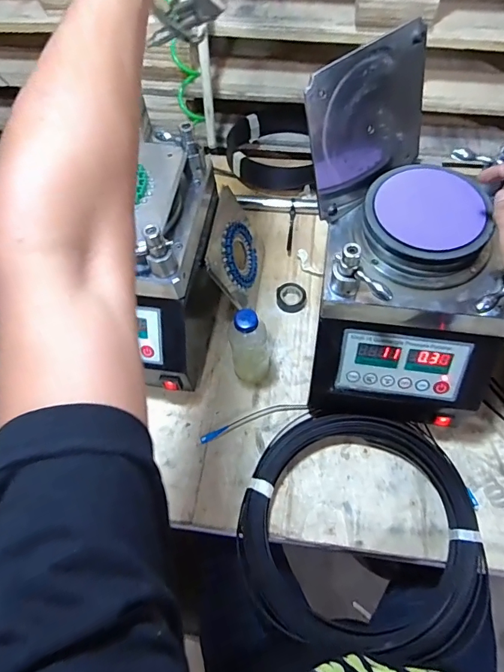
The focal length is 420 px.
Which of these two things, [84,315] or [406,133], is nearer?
[84,315]

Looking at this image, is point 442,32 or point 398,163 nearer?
point 398,163

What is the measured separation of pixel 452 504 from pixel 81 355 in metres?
0.561

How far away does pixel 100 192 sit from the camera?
0.742ft

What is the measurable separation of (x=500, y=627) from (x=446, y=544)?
912mm

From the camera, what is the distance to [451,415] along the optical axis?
586 millimetres

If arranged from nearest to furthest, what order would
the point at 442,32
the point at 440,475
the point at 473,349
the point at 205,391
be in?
the point at 473,349 < the point at 440,475 < the point at 205,391 < the point at 442,32

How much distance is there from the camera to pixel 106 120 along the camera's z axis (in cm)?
23.5

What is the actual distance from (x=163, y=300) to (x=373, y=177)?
0.313 m

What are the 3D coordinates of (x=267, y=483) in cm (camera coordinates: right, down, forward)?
(2.1, 20.3, 58.6)

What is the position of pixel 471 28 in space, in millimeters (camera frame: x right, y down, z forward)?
(397, -556, 767)

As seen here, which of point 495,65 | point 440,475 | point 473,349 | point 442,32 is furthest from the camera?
point 495,65

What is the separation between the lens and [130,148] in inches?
9.96

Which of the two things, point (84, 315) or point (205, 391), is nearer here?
point (84, 315)

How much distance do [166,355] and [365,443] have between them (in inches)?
12.94

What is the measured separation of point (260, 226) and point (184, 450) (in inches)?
17.44

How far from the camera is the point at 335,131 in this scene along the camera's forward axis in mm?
465

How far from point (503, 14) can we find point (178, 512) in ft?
3.364

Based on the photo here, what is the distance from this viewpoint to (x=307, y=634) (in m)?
0.514

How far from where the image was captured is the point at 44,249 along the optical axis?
0.195 m

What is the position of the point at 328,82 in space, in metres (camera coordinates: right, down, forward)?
(0.076, -0.251, 0.420)

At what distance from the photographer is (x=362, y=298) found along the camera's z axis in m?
0.488

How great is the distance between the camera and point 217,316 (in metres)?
0.763
